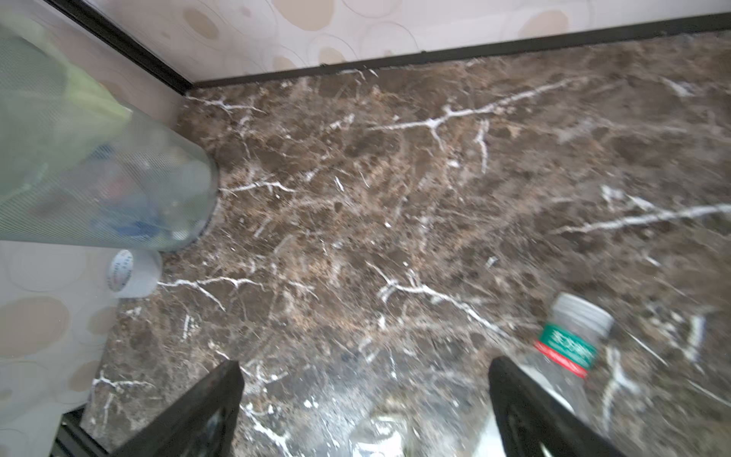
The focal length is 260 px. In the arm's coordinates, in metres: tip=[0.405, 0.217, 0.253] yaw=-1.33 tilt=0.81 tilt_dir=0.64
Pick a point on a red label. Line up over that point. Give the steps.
Red label: pixel (546, 351)
Where the gripper would land: (437, 322)
Gap right in the picture ≈ 0.099 m
Gap up in the picture ≈ -0.017 m
Picture right, in the arm's axes = (cos(yaw), sin(yaw)) = (cos(-1.33), sin(-1.33)) = (0.238, -0.971)
Picture up, in the arm's axes = (-sin(yaw), cos(yaw)) = (0.971, 0.238)
Move = gap right × picture right + gap up × picture up = 0.099 × (0.238, -0.971) + (-0.017) × (0.971, 0.238) = (0.007, -0.100) m
New position = tip + move = (0.405, 0.217) + (0.007, -0.100) = (0.412, 0.117) m
Distance to move = √(0.007² + (-0.100)²) = 0.100 m
Already lined up (within 0.02 m)? 0.100 ≥ 0.02, so no
